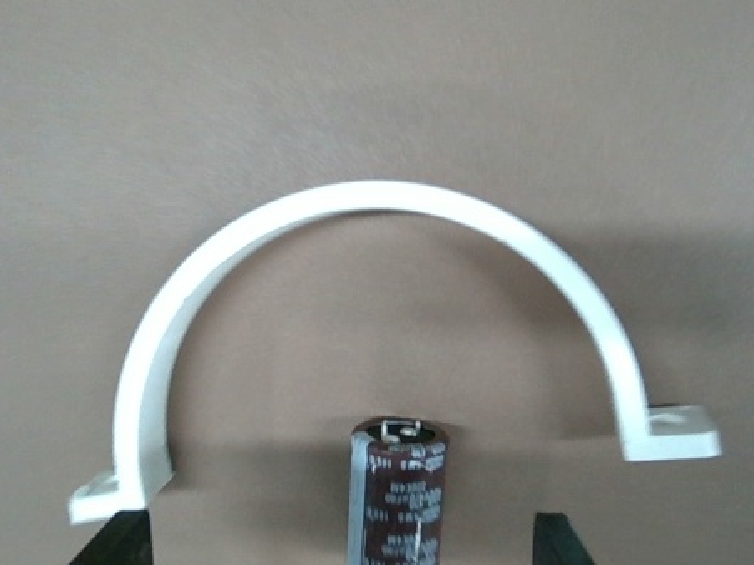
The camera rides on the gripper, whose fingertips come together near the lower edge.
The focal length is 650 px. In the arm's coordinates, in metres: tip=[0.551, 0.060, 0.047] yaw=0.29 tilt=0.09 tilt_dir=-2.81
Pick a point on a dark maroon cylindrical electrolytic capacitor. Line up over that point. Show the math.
Dark maroon cylindrical electrolytic capacitor: at (400, 503)
Going straight down, the gripper lands at: (357, 501)
Offset right in the picture: about 0.012 m
Offset up in the picture: about -0.001 m
Picture right, in the arm's axes = (cos(yaw), sin(yaw)) = (cos(0.29), sin(0.29)) = (0.958, 0.286)
Picture up, in the arm's axes = (-sin(yaw), cos(yaw)) = (-0.286, 0.958)
Move = offset right * picture right + offset up * picture up = 0.012 * (0.958, 0.286) + (-0.001) * (-0.286, 0.958) = (0.012, 0.002) m
New position = tip + move = (0.551, 0.060) + (0.012, 0.002) = (0.563, 0.062) m
Distance to move = sqrt(0.012^2 + 0.002^2) = 0.012 m
Lined up before the move (within 0.02 m)? 0.012 < 0.02, so yes
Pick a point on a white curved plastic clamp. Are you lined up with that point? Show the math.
White curved plastic clamp: at (378, 196)
Going straight down, the gripper lands at: (357, 501)
Offset right in the picture: about 0.008 m
Offset up in the picture: about 0.089 m
Picture right, in the arm's axes = (cos(yaw), sin(yaw)) = (cos(0.29), sin(0.29)) = (0.958, 0.286)
Picture up, in the arm's axes = (-sin(yaw), cos(yaw)) = (-0.286, 0.958)
Move = offset right * picture right + offset up * picture up = 0.008 * (0.958, 0.286) + 0.089 * (-0.286, 0.958) = (-0.018, 0.088) m
New position = tip + move = (0.551, 0.060) + (-0.018, 0.088) = (0.533, 0.148) m
Distance to move = sqrt((-0.018)^2 + 0.088^2) = 0.090 m
Lined up (within 0.02 m)? 0.090 >= 0.02, so no
